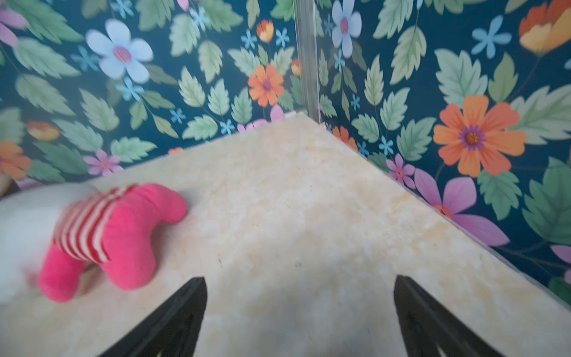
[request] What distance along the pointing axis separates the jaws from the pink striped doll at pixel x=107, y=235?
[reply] Looks like 73 mm.
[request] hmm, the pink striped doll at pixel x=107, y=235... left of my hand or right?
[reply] It's left for the pink striped doll at pixel x=107, y=235.
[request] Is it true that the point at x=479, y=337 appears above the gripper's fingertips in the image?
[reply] No.
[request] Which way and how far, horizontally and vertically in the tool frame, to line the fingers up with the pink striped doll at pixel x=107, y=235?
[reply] To line the gripper up with the pink striped doll at pixel x=107, y=235 in its own frame, it should move 165 mm left and 37 mm down.
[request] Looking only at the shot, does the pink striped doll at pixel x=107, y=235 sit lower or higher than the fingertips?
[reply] The pink striped doll at pixel x=107, y=235 is higher in the shot.
